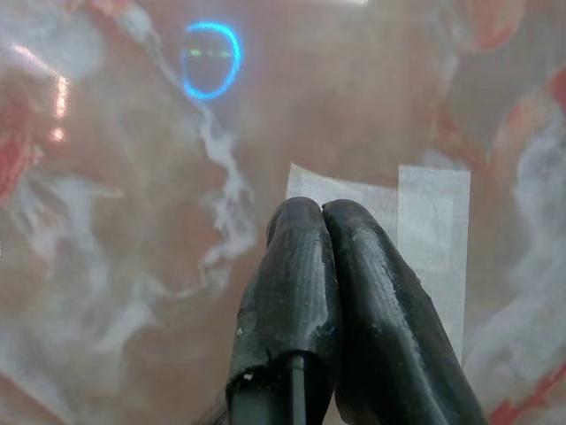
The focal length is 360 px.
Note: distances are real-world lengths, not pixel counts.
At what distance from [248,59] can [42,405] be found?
175mm

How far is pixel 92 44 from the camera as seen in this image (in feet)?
0.49

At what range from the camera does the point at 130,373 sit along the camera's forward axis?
156 mm

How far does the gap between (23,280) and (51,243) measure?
2.0 cm

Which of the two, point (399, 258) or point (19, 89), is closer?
point (399, 258)

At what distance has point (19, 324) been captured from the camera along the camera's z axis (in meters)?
0.15

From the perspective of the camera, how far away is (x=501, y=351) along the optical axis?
17.3 centimetres

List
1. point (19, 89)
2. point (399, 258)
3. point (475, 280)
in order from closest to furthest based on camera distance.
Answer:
point (399, 258) → point (19, 89) → point (475, 280)

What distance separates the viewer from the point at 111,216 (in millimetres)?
152

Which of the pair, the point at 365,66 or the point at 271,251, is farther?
the point at 365,66

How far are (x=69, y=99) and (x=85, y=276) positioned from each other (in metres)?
0.08

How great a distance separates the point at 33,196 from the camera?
149mm

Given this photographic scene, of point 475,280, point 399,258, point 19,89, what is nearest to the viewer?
point 399,258

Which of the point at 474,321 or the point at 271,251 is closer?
the point at 271,251

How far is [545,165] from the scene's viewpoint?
170 millimetres

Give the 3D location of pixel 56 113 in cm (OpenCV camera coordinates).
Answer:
(-9.5, -3.8, 14.9)

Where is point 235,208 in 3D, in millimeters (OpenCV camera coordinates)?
(-21, 1, 157)

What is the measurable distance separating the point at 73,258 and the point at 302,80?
12.6 centimetres

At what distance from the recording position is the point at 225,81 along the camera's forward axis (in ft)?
0.51

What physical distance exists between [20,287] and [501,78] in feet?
0.77

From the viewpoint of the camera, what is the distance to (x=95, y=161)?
0.495 feet

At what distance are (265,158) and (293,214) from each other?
76 millimetres

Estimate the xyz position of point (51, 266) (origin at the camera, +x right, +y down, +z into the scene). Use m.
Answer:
(-0.099, 0.026, 0.151)
